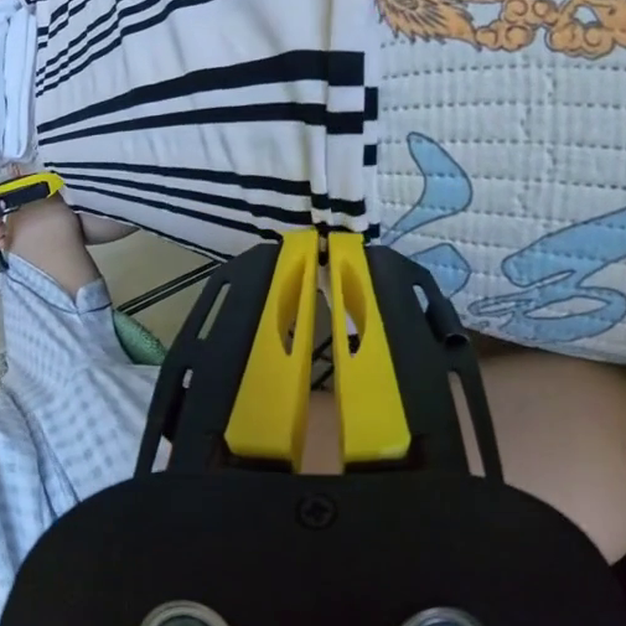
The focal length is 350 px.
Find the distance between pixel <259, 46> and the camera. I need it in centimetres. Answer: About 11 centimetres
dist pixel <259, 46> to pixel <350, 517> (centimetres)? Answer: About 16 centimetres
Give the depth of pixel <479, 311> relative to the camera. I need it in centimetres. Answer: About 13 centimetres
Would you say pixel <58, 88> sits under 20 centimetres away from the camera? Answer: Nope
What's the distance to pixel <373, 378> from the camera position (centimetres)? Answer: About 7 centimetres
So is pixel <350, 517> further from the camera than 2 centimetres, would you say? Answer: Yep
